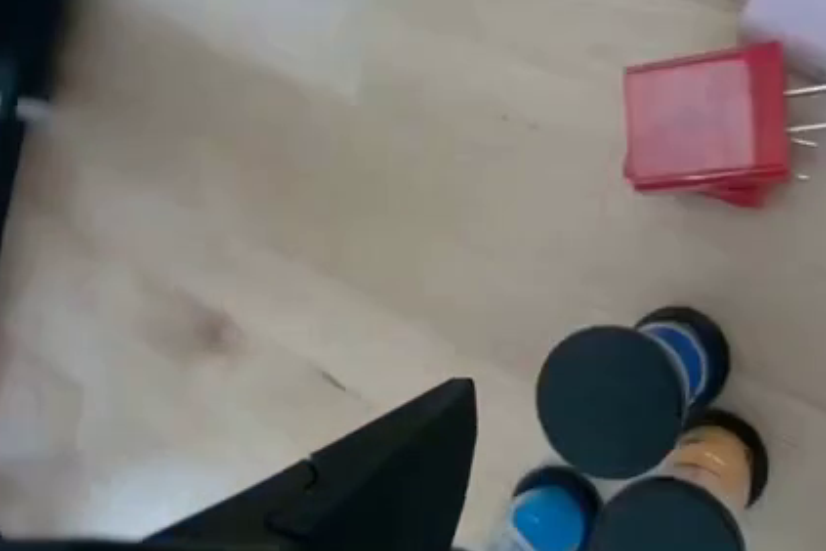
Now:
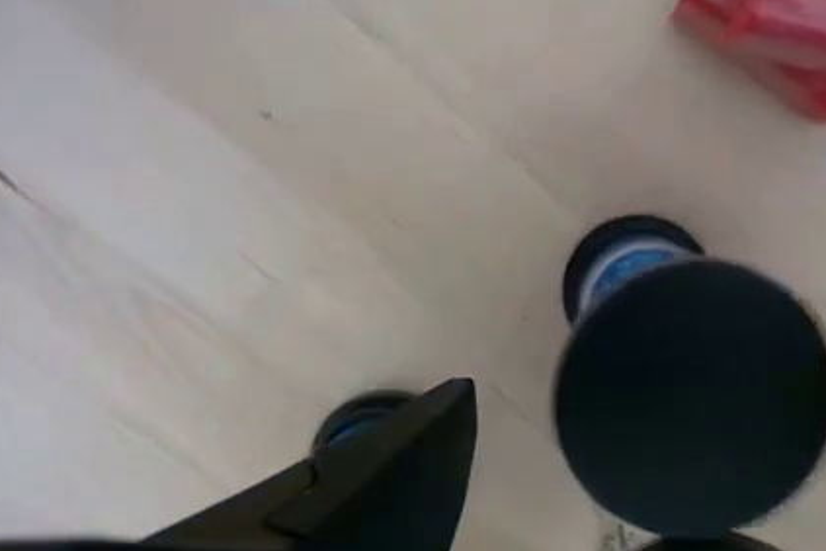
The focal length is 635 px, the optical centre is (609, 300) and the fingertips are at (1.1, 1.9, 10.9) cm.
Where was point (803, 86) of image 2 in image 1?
[719, 196]
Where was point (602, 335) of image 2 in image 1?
[550, 373]
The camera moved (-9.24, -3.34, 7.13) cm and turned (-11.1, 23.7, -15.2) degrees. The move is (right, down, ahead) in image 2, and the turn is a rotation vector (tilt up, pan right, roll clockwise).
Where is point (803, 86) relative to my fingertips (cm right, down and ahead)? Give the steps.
Match in image 1: (719, 196)
Lens distortion: small
Corrected for the turn = (719, 196) rotated by (11.1, -23.7, 15.2) degrees = (496, 62)
Shift in x = 496 - 803 = -307 px
Pixels from centre = 496 - 609 = -113 px
Depth = (focal length · move right - pixels from centre · move ahead) / shift = (635 · (-9.24) - (-113) · 7.13) / (-307) = (-5867.4 - (-805.69)) / (-307) = -5061.71 / (-307) = 16.5 cm
Right of the camera = (x - centre x) · depth / focal length = (803 - 609) · 16.5 / 635 = 5.0 cm
Down from the camera = (y - centre y) · depth / focal length = (86 - 300) · 16.5 / 635 = -5.6 cm
Offset = (right, down, depth) - fingertips = (5.0, -5.6, 16.5) - (1.1, 1.9, 10.9) = (3.9, -7.5, 5.6) cm
Between the fingers? no
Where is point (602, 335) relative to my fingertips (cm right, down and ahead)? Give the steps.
Match in image 1: (550, 373)
Lens distortion: small
Corrected for the turn = (550, 373) rotated by (11.1, -23.7, 15.2) degrees = (257, 191)
Shift in x = 257 - 602 = -345 px
Pixels from centre = 257 - 609 = -352 px
Depth = (focal length · move right - pixels from centre · move ahead) / shift = (635 · (-9.24) - (-352) · 7.13) / (-345) = (-5867.4 - (-2509.76)) / (-345) = -3357.64 / (-345) = 9.7 cm
Right of the camera = (x - centre x) · depth / focal length = (602 - 609) · 9.7 / 635 = -0.1 cm
Down from the camera = (y - centre y) · depth / focal length = (335 - 300) · 9.7 / 635 = 0.5 cm
Offset = (right, down, depth) - fingertips = (-0.1, 0.5, 9.7) - (1.1, 1.9, 10.9) = (-1.2, -1.4, -1.2) cm
Between the fingers? maybe
